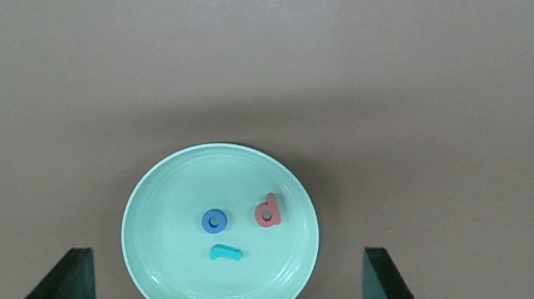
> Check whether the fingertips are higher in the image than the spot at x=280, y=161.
nope
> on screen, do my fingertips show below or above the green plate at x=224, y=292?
above
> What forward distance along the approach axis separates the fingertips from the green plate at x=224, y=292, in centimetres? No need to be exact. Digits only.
30
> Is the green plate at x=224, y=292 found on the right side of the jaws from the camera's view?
nope
